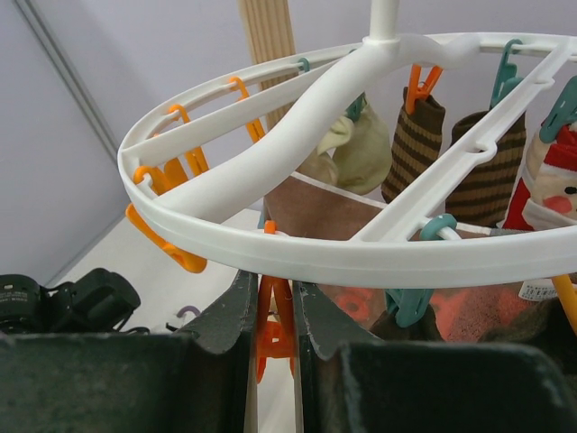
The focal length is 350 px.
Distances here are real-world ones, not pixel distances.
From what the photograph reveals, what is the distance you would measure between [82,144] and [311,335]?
1.01m

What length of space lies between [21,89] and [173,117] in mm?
771

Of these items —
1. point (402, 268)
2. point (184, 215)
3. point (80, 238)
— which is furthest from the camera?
point (80, 238)

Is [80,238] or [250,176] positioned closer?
[250,176]

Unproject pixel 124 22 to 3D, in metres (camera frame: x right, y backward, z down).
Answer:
(-0.309, -0.659, -0.373)

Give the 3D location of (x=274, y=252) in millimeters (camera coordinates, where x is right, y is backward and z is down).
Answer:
(-4, -109, 10)

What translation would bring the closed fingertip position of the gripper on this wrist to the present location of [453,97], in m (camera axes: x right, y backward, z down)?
(0.244, -0.363, -0.198)

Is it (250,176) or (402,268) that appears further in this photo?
(250,176)

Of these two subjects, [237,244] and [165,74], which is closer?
[237,244]

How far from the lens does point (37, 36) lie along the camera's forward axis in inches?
30.04

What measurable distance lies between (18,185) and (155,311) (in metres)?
0.45

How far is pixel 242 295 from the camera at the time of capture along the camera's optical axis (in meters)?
0.10

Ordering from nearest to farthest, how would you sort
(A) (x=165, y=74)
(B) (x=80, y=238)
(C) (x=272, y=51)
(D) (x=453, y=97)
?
1. (C) (x=272, y=51)
2. (D) (x=453, y=97)
3. (A) (x=165, y=74)
4. (B) (x=80, y=238)

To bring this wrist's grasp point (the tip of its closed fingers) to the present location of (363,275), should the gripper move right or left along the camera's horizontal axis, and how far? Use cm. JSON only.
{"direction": "right", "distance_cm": 2.6}

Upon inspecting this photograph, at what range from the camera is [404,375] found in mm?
32

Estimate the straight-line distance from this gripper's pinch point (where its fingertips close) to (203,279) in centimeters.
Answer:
62.6

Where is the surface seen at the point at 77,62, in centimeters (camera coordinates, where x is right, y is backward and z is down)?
(-48.1, -79.8, -35.8)

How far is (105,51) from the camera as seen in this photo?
73.7cm

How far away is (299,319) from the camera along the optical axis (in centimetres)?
8.5

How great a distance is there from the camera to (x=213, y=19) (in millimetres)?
578

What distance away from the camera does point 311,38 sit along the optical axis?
531 millimetres

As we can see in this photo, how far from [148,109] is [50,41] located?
0.818 feet

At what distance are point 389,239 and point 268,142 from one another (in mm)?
75

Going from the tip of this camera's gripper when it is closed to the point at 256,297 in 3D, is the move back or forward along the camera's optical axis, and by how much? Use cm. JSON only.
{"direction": "back", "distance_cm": 4.4}

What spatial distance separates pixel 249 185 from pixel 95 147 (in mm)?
952

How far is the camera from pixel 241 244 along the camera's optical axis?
0.11m

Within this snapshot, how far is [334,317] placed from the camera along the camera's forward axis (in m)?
0.09
